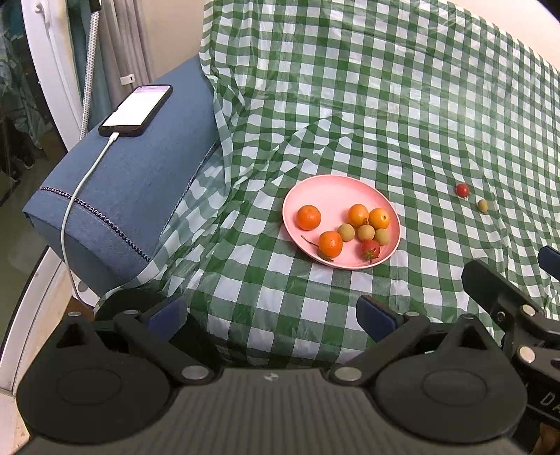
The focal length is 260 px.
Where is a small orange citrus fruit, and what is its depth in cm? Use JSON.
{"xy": [308, 217], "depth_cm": 39.0}
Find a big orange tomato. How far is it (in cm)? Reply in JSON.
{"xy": [329, 245], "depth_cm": 35.7}
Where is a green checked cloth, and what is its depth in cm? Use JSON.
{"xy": [415, 98], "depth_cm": 56.0}
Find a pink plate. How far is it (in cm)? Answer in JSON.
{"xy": [333, 195], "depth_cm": 45.2}
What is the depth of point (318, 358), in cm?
29.9
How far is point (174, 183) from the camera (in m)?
0.367
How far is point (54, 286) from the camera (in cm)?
78.6
